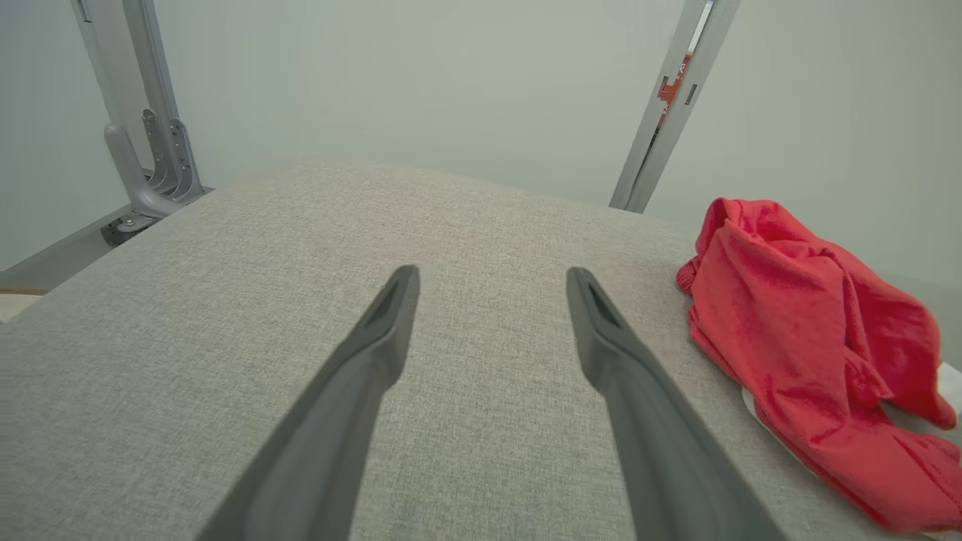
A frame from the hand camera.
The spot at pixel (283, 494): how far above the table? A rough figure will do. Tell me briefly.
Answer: Its height is 126 millimetres.
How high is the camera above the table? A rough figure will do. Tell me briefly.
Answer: The camera is at 190 millimetres.
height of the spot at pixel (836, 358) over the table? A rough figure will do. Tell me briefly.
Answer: Its height is 54 millimetres.
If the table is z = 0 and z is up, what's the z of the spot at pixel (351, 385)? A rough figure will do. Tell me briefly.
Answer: It's 125 millimetres up.
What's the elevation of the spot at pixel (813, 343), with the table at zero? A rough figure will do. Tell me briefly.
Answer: Its height is 55 millimetres.
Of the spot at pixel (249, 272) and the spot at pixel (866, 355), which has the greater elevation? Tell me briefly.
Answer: The spot at pixel (866, 355) is higher.
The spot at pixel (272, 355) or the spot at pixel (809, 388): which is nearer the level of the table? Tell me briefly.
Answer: It's the spot at pixel (272, 355).
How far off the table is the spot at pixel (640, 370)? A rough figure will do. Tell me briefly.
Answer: It's 132 millimetres up.
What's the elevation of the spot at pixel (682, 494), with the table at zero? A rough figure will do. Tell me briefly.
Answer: It's 133 millimetres up.
